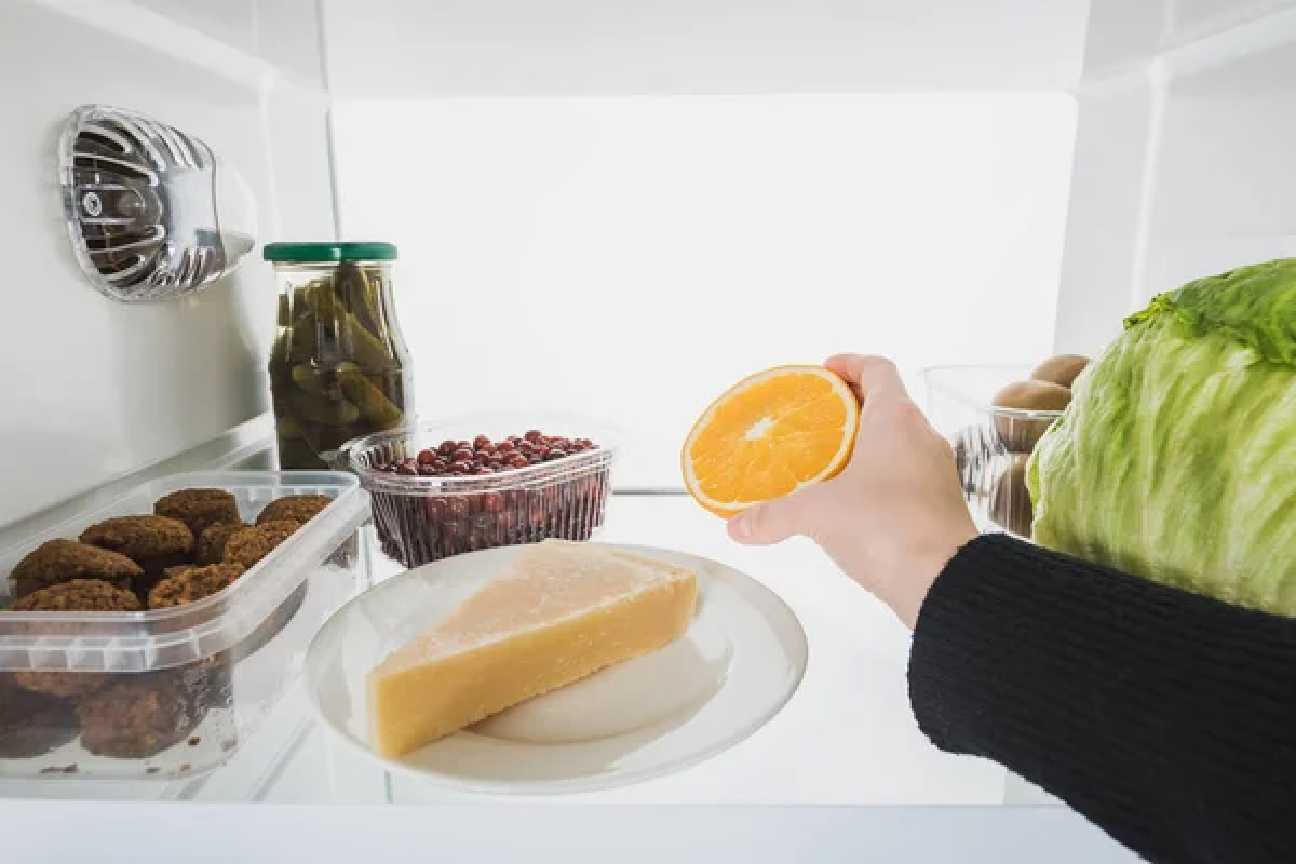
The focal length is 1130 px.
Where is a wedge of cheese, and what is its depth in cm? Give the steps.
Location: (528, 640)
Edge pixels: (372, 713), (687, 571)
Apparent span = sqrt((687 - 372)**2 + (713 - 571)**2) = 346 px
True span ~ 15.0 cm
Distance from the camera = focal length * true span / apparent span = 1130 * 15.0 / 346 = 49.0 cm
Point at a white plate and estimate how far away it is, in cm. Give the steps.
Location: (588, 709)
Edge pixels: (307, 687), (800, 679)
Apparent span = sqrt((800 - 307)**2 + (687 - 679)**2) = 493 px
True span ~ 20.7 cm
Distance from the camera = focal length * true span / apparent span = 1130 * 20.7 / 493 = 47.4 cm
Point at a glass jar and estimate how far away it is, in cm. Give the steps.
Location: (335, 348)
Edge pixels: (331, 465), (338, 243)
Apparent span = sqrt((338 - 331)**2 + (465 - 243)**2) = 222 px
True span ~ 12.5 cm
Distance from the camera = focal length * true span / apparent span = 1130 * 12.5 / 222 = 63.6 cm
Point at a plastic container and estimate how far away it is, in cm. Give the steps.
Location: (482, 497)
Edge pixels: (372, 497), (610, 480)
Apparent span = sqrt((610 - 372)**2 + (497 - 480)**2) = 239 px
True span ~ 12.7 cm
Distance from the camera = focal length * true span / apparent span = 1130 * 12.7 / 239 = 60.0 cm
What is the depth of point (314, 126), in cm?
71.8
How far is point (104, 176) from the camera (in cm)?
51.6
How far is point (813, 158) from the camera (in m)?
0.73
